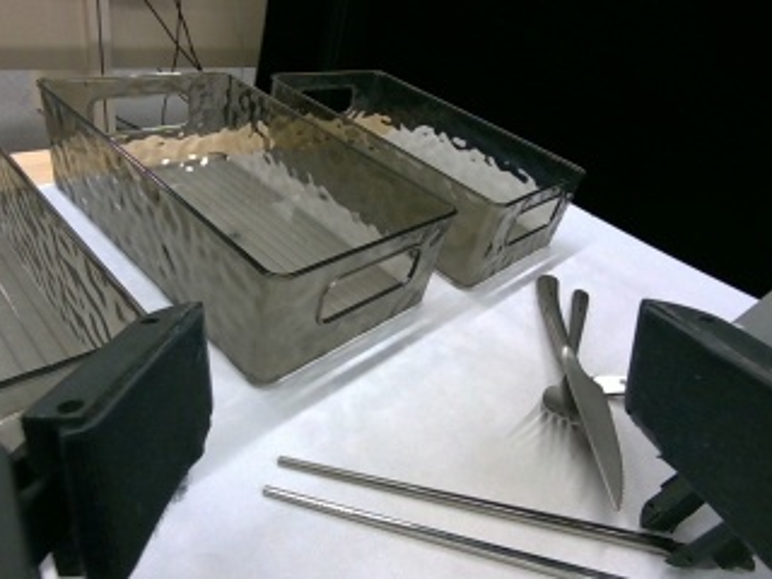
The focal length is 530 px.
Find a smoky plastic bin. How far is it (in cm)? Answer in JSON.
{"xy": [278, 232], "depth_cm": 40.7}
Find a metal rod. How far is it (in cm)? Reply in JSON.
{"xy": [447, 536], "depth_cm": 23.8}
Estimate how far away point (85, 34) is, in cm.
133.5
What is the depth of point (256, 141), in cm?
45.5
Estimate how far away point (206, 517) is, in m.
0.221
